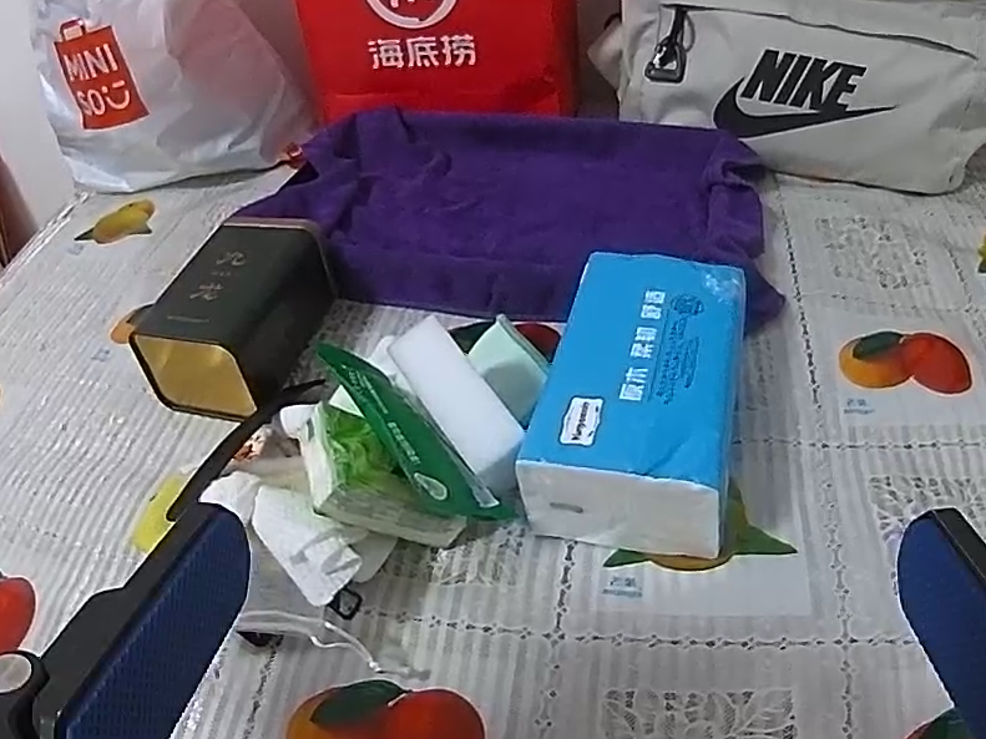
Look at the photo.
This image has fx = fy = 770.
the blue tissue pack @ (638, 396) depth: 340 mm.
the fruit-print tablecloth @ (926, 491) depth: 352 mm.
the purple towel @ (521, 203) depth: 582 mm.
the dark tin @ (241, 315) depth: 396 mm.
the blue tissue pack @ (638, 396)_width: 90 mm.
